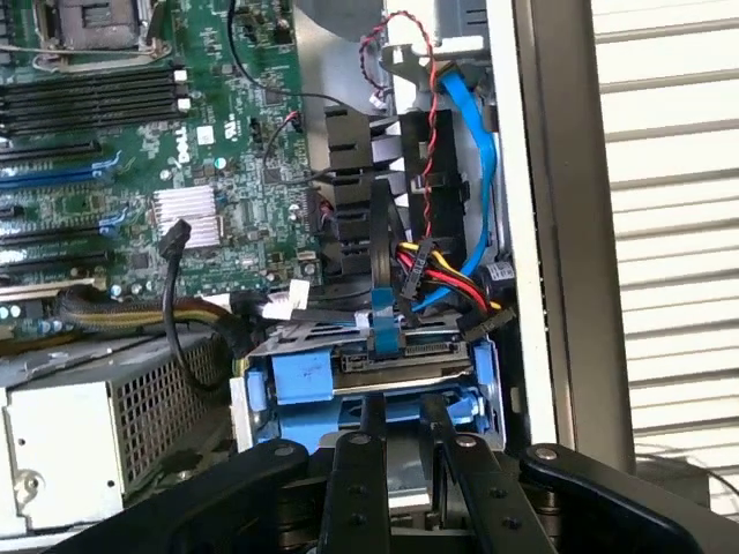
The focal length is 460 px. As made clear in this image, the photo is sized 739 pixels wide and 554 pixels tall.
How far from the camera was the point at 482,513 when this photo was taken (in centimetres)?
7.8

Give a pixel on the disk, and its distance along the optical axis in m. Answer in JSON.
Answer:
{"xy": [397, 367], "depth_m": 0.215}

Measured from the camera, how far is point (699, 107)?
36.7cm

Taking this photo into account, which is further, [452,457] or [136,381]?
[136,381]

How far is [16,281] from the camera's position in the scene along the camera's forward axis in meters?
0.339

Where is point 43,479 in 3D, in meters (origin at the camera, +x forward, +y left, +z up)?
(0.201, 0.146, -0.088)

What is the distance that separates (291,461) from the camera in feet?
0.320

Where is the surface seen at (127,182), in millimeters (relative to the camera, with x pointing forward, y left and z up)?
(343, 184, 75)

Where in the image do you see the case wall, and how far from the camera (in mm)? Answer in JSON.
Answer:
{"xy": [554, 231], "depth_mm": 193}

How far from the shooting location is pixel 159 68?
1.098ft

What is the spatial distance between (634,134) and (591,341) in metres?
0.257

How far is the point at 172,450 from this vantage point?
0.246m

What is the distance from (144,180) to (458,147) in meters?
0.237

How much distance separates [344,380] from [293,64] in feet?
0.823

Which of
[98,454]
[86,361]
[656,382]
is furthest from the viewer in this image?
[656,382]

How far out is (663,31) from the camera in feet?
1.194

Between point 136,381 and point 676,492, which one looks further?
point 676,492

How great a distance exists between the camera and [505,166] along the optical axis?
0.193 meters

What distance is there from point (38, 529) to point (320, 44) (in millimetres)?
347
